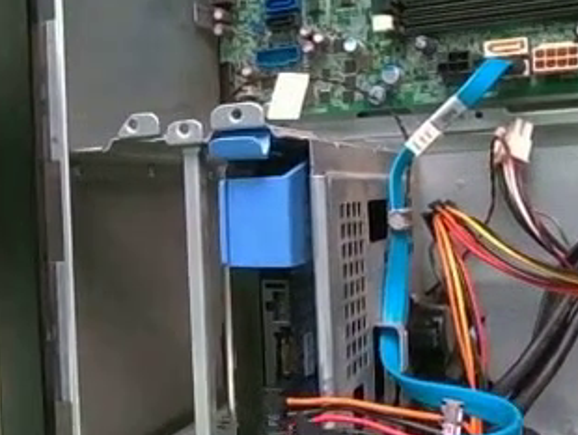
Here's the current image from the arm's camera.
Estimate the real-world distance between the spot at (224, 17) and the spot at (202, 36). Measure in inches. 0.6
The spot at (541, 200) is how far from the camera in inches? 12.8
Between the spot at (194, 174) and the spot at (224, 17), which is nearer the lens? spot at (194, 174)
